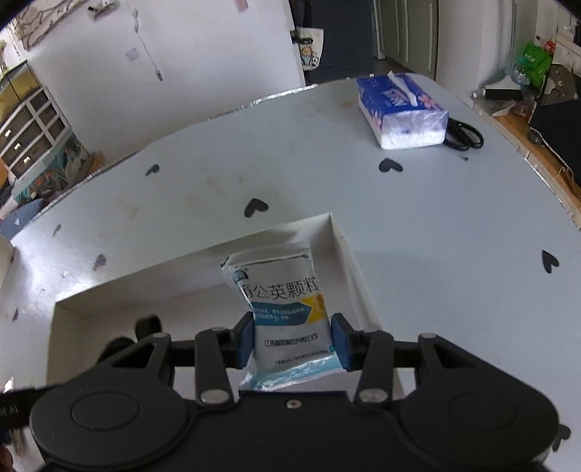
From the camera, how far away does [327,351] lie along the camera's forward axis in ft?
0.42

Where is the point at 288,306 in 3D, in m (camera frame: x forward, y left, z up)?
(0.138, 0.004, -0.028)

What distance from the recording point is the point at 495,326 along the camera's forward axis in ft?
0.57

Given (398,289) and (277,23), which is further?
(277,23)

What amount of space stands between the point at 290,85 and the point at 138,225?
3.650ft

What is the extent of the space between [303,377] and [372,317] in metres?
0.06

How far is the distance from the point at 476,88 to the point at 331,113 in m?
1.48

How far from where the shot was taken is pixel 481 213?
0.23m

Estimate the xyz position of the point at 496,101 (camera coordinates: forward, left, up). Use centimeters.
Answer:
(106.0, -116.6, 88.1)

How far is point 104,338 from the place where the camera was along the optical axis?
232 mm

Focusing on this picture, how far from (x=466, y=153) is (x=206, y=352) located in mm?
347

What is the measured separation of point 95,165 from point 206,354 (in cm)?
143.0

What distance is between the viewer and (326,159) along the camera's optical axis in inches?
12.05

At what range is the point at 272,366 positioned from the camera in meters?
0.12

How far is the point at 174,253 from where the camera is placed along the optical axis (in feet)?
0.91

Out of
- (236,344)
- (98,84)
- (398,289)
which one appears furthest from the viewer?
(98,84)

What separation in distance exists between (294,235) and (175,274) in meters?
0.11

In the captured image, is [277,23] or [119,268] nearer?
[119,268]

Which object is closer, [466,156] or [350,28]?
[466,156]

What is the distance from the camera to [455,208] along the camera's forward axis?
0.24 meters

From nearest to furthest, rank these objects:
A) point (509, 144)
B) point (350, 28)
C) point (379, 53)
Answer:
point (509, 144) < point (350, 28) < point (379, 53)

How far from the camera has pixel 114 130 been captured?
100.5cm

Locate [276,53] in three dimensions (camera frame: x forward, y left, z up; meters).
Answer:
(0.954, 0.089, 0.873)
